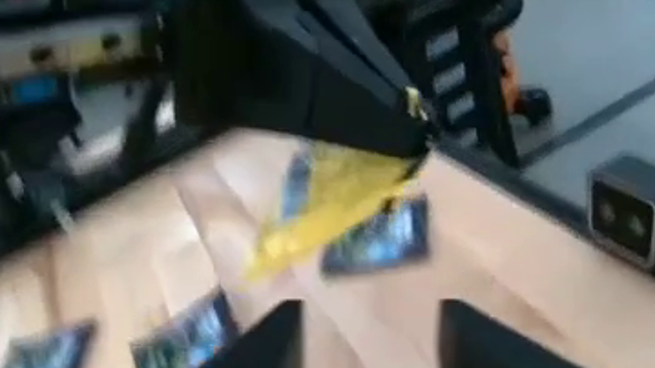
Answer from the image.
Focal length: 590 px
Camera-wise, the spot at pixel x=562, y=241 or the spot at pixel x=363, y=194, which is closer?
The spot at pixel x=363, y=194.
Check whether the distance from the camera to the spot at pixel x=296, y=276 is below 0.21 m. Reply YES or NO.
NO.
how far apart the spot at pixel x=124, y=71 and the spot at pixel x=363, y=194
0.084 m.
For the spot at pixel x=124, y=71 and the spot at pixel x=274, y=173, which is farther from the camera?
The spot at pixel x=274, y=173.
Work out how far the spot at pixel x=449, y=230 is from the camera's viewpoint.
0.397 m.
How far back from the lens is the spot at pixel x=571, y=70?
2.233 m.
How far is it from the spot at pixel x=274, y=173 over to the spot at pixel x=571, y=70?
1.981 m.
